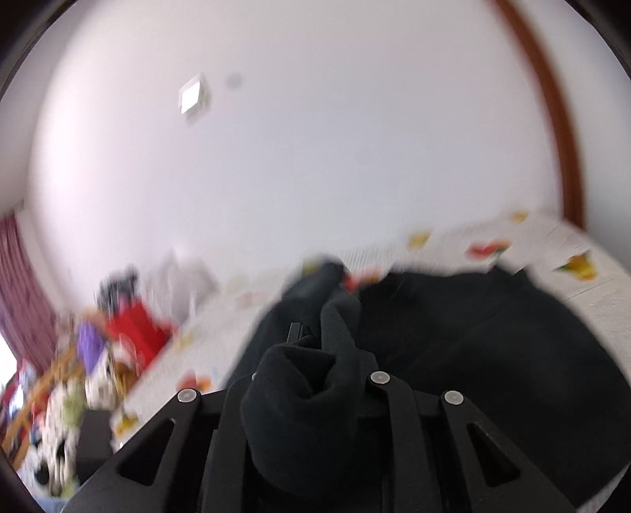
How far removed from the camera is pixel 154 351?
25.60 inches

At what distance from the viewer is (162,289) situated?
0.624m

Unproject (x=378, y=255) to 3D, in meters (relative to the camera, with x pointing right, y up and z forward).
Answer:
(0.120, 0.025, 0.508)

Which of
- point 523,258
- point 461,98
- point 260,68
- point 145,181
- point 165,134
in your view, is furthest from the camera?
point 145,181

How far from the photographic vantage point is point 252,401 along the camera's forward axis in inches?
2.42

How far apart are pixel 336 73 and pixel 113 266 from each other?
1.225m

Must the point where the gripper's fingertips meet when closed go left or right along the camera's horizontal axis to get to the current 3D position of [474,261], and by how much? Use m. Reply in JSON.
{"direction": "right", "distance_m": 0.252}

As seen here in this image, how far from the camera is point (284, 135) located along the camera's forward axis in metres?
0.486

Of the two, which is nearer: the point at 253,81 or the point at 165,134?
the point at 253,81

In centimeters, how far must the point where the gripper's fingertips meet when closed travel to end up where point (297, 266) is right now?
50.3

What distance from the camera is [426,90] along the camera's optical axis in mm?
373

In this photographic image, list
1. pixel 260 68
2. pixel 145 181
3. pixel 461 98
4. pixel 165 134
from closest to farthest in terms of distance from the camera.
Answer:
1. pixel 461 98
2. pixel 260 68
3. pixel 165 134
4. pixel 145 181

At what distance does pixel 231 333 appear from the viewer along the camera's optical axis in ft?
1.410

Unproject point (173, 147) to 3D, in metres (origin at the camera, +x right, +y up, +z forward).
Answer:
(-0.428, 0.347, 0.546)

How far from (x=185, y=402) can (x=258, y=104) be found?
0.589 m

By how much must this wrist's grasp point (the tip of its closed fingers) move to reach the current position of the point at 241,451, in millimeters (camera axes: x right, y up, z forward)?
(-21, -9, -83)

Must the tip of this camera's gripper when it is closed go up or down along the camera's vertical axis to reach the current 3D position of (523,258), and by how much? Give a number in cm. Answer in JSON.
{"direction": "up", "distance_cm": 5.2}

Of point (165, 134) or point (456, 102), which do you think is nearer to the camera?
point (456, 102)

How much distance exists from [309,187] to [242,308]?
31.1cm

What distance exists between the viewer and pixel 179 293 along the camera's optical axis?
0.651 meters

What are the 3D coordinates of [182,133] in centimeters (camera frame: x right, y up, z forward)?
(-38.9, 37.3, 52.3)

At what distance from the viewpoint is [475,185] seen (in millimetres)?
436

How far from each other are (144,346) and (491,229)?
103.1 centimetres

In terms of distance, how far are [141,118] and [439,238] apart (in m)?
0.927

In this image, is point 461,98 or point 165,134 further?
point 165,134

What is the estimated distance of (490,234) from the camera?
395 mm

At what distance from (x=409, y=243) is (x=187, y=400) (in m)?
0.508
